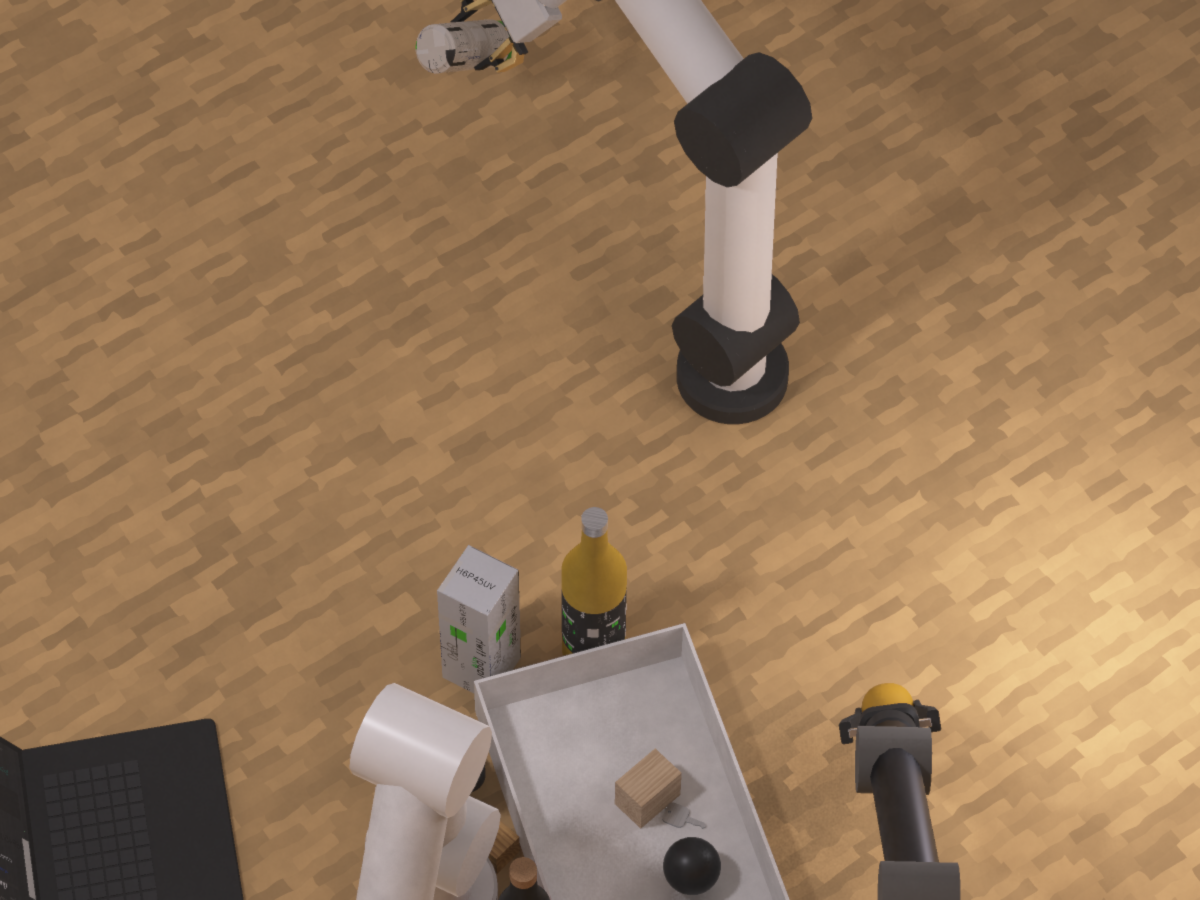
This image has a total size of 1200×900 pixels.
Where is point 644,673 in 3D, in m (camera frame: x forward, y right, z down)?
(4.407, 0.053, 0.266)

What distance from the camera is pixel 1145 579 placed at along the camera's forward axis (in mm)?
4483

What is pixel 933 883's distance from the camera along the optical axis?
377.0 cm

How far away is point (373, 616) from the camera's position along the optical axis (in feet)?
14.600

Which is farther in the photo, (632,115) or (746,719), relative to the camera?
(632,115)

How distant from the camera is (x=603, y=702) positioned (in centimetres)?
438.6

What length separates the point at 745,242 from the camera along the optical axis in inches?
170.20

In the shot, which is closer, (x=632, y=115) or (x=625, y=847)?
(x=625, y=847)

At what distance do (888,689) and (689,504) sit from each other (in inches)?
16.00

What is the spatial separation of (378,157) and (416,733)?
116.9 cm

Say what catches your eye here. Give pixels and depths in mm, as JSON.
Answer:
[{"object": "bottle", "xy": [593, 588], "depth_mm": 4242}, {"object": "key", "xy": [679, 816], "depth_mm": 4302}]

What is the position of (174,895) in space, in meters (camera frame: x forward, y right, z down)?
(4.239, -0.488, 0.511)

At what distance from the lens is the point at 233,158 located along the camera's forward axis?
15.795 ft

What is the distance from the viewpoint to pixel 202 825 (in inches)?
168.75

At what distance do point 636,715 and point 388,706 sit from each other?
22.03 inches

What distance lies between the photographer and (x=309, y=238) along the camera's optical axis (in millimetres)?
4747

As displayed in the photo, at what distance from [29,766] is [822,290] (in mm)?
1174
